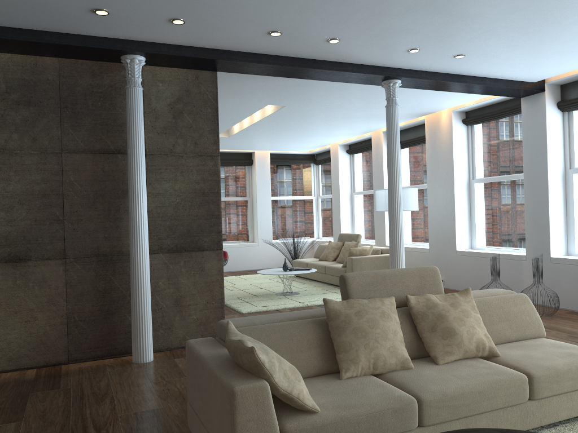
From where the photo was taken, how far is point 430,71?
234 inches

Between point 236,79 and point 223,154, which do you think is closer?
point 236,79

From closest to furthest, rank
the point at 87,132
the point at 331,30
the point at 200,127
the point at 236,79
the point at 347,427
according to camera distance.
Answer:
the point at 347,427 → the point at 331,30 → the point at 87,132 → the point at 200,127 → the point at 236,79

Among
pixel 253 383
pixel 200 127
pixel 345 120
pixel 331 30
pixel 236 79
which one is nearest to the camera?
pixel 253 383

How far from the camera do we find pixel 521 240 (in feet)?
24.7

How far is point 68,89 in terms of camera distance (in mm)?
4759

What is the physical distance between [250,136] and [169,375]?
6.73 metres

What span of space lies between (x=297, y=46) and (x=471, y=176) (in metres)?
4.72

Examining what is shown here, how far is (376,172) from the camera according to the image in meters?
10.5

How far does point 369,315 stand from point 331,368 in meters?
0.39

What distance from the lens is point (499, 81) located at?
636 cm

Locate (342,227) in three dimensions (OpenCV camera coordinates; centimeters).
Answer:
(127, 26, 1191)

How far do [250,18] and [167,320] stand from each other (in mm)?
3012

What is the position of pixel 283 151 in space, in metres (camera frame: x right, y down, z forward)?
(-0.15, -1.69, 13.00)

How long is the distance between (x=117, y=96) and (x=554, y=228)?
571 cm

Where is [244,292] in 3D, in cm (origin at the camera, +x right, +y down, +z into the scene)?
(-78, 134, 882)

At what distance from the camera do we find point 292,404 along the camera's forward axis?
2.37 m

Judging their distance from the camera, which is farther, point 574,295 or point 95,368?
point 574,295

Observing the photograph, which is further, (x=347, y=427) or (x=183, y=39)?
(x=183, y=39)

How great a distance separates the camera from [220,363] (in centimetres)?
257

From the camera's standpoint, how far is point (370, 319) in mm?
3030

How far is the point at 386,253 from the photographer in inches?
358

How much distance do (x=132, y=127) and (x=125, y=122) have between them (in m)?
0.31
